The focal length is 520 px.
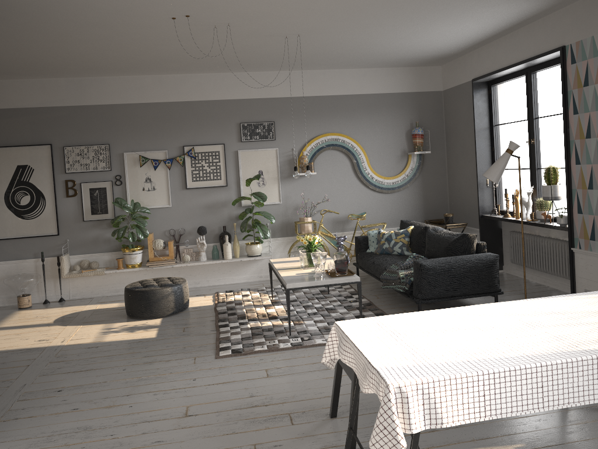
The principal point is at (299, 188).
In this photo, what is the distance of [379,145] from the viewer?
7.74m

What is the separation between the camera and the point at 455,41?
6.29m

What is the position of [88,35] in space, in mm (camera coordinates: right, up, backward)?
(-2052, 1497, -5037)

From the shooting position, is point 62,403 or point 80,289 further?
point 80,289

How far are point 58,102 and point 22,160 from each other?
0.91 m

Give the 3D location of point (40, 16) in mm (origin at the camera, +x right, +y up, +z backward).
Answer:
(-2193, 1464, -4376)

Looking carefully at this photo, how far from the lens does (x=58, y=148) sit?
698cm

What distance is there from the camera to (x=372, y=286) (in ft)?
21.9

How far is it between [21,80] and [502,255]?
6.89 metres

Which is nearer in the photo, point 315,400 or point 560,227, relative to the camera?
point 315,400

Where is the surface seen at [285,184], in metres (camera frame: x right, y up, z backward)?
(-0.19, 0.07, -7.52)

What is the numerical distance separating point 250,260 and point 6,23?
14.0ft

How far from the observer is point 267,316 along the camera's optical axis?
5520 millimetres

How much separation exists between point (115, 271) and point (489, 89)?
5.55m

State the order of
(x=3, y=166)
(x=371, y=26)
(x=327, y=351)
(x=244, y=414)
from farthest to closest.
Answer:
(x=3, y=166) → (x=371, y=26) → (x=244, y=414) → (x=327, y=351)

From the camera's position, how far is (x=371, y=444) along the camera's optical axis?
71.5 inches

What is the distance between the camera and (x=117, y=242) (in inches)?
281

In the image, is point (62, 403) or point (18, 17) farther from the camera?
point (18, 17)

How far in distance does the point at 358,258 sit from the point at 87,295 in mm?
3743

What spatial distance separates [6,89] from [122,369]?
177 inches

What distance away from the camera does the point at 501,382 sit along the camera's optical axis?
1.90 metres

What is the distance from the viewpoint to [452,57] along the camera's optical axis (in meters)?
7.28

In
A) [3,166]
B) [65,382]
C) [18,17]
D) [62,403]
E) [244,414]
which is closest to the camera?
[244,414]
